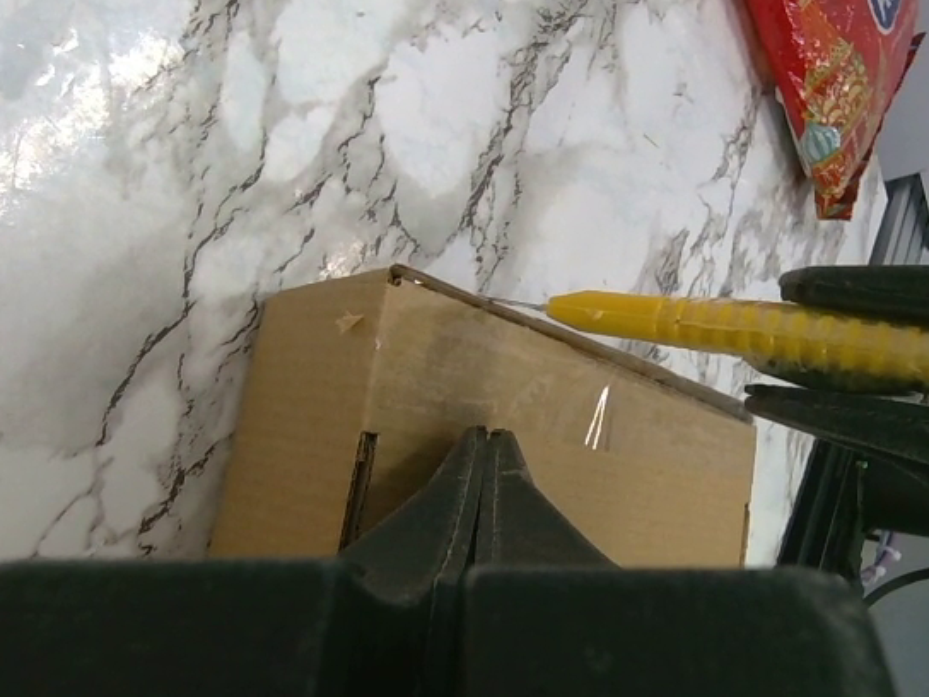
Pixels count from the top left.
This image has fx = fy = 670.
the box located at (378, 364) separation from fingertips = 0.032 m
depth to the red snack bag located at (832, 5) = 0.363 m
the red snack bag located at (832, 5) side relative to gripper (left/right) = Right
